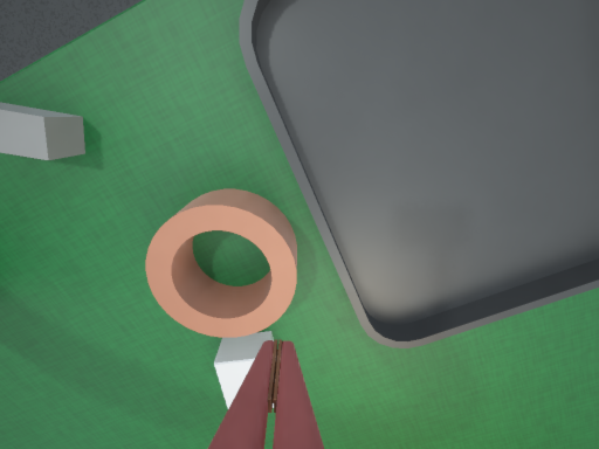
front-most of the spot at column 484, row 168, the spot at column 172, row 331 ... spot at column 484, row 168
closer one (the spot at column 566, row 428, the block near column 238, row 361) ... block near column 238, row 361
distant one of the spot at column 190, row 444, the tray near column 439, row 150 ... spot at column 190, row 444
